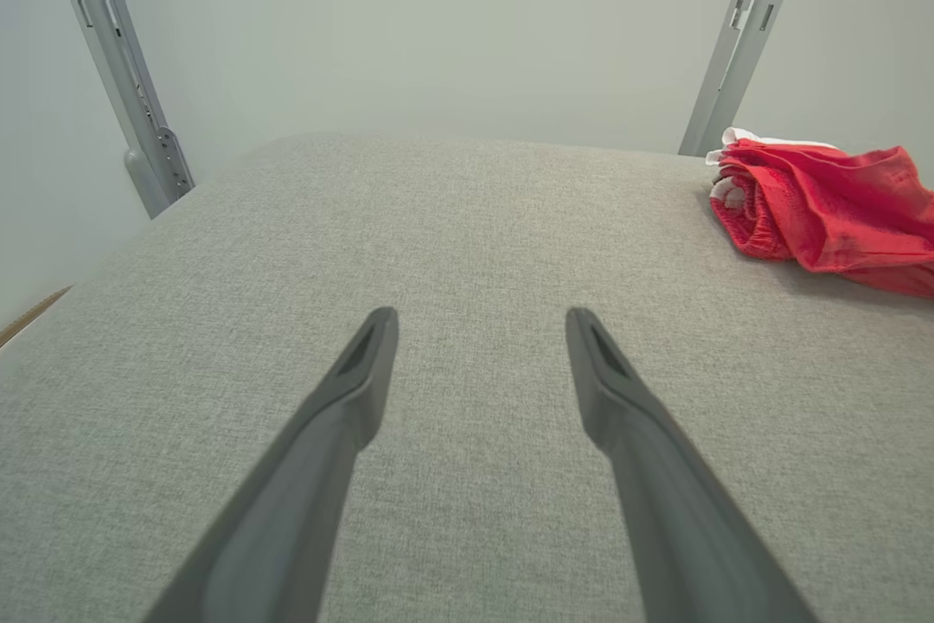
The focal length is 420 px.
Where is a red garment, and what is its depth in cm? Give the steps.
Location: (837, 210)
Edges: (856, 280), (890, 149)
Apparent span = √((890 - 856)² + (280 - 149)²) = 135 px
True span ≈ 8.7 cm
Distance = focal length · true span / apparent span = 420 · 8.7 / 135 = 27.1 cm
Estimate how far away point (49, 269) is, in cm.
55.6
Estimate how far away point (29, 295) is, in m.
0.529
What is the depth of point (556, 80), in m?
0.694
